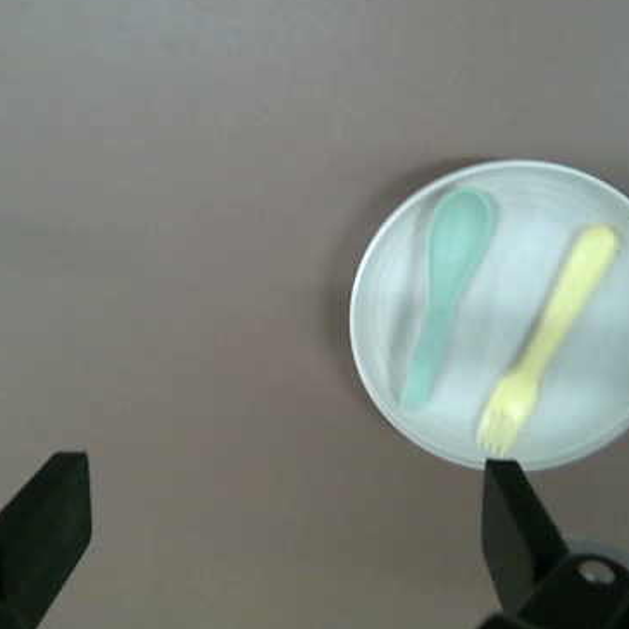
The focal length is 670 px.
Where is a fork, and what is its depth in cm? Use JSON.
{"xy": [586, 262], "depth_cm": 41.1}
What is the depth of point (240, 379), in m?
0.456
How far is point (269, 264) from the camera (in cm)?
43.6
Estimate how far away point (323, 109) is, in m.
0.412
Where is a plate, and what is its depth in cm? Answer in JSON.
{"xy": [609, 369], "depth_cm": 43.0}
